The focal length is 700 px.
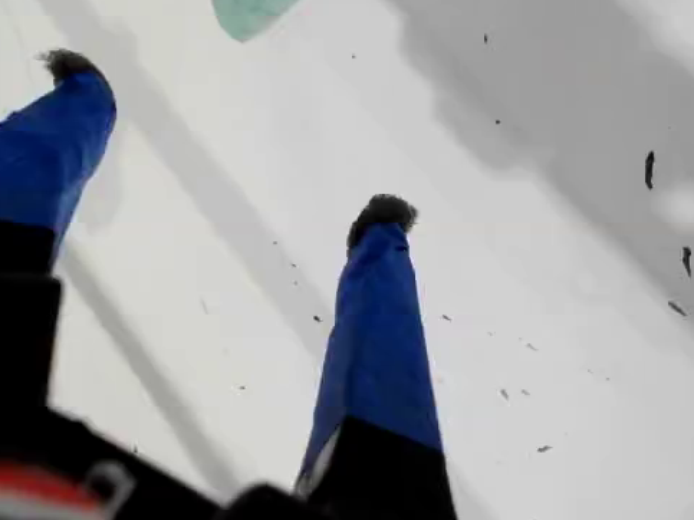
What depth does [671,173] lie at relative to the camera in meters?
0.20

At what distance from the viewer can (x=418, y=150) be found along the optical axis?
248mm

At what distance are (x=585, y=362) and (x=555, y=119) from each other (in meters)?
0.08

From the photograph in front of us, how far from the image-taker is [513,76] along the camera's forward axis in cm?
21.5

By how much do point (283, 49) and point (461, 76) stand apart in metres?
0.08

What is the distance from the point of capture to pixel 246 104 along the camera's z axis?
0.29 meters

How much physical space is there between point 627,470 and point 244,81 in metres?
0.21

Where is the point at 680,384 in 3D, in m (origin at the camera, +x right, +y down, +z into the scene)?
(0.105, 0.039, 0.221)

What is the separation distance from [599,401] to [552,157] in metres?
0.09

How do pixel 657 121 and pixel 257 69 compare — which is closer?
pixel 657 121

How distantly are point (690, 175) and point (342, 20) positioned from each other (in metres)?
0.12

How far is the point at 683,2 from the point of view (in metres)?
0.18

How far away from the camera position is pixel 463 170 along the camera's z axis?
0.783ft

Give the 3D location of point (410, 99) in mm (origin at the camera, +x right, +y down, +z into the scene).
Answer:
(22, -55, 242)

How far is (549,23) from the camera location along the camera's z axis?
0.663 ft

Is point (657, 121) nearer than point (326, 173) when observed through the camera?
Yes

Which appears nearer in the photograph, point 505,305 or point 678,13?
point 678,13

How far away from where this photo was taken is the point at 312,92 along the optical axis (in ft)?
0.88

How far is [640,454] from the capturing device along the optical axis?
242 millimetres

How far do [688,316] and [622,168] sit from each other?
49 millimetres

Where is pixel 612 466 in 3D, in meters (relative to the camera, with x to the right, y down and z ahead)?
(0.095, 0.074, 0.250)
